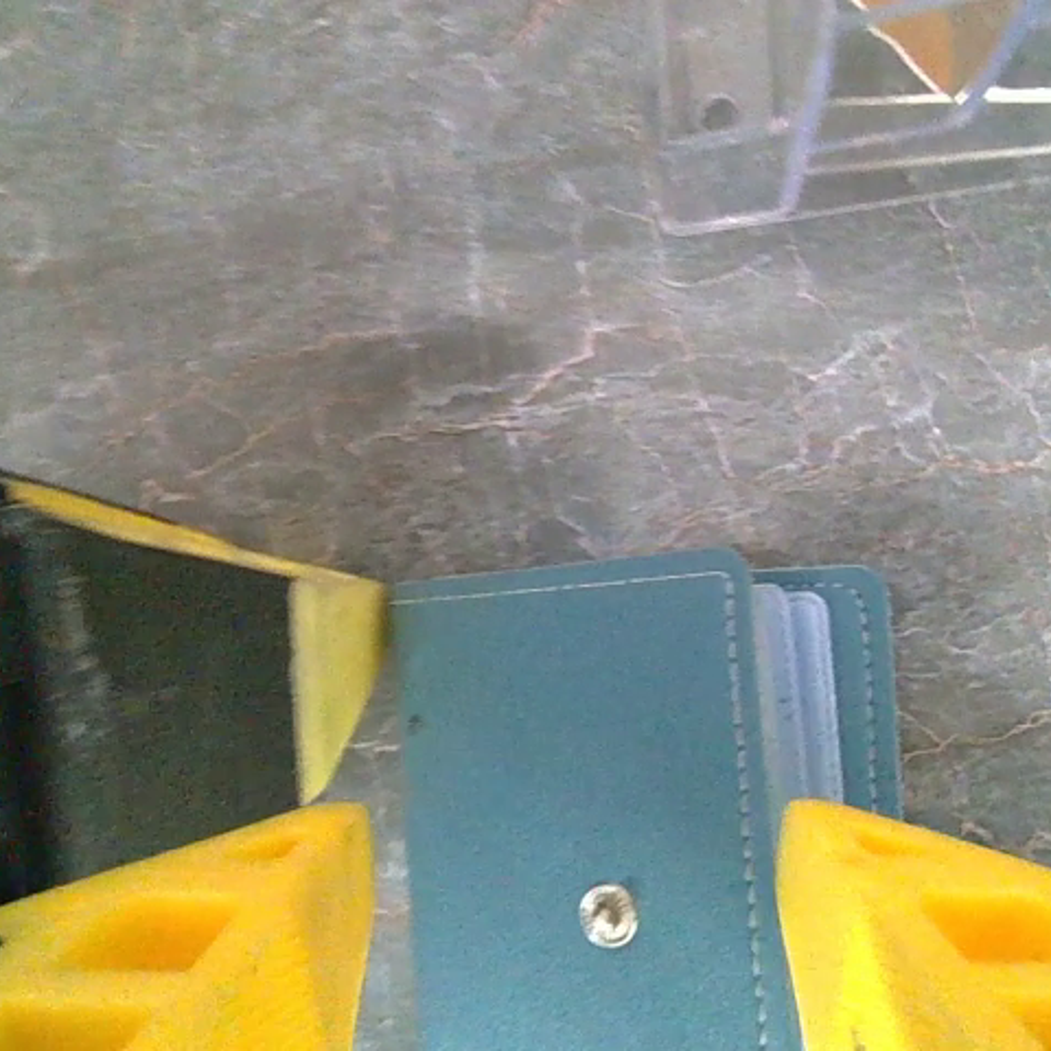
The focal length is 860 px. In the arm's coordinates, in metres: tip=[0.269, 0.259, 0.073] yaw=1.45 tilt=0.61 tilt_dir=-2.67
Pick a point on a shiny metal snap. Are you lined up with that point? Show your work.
Shiny metal snap: pixel (609, 914)
Where the gripper would land if lowered vertically: (695, 734)
Gap right in the picture ≈ -0.007 m
Gap up in the picture ≈ -0.023 m
Picture right, in the arm's axes = (cos(yaw), sin(yaw)) = (cos(1.45), sin(1.45)) = (0.121, 0.993)
Picture up, in the arm's axes = (-sin(yaw), cos(yaw)) = (-0.993, 0.121)
Move = gap right · picture right + gap up · picture up = -0.007 · (0.121, 0.993) + (-0.023) · (-0.993, 0.121) = (0.022, -0.010) m
New position = tip + move = (0.269, 0.259) + (0.022, -0.010) = (0.291, 0.249) m
Length of the move = √(0.022² + (-0.010)²) = 0.024 m
Lined up (within 0.02 m)? 0.024 ≥ 0.02, so no
